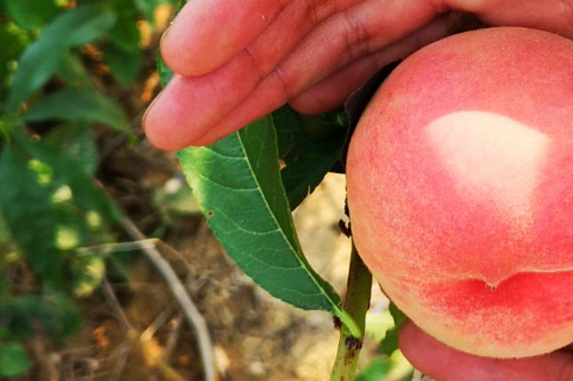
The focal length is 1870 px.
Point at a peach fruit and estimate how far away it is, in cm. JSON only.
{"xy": [507, 191], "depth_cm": 43.9}
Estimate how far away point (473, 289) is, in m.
0.46
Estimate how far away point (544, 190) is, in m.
0.44
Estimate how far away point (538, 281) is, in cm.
45.7
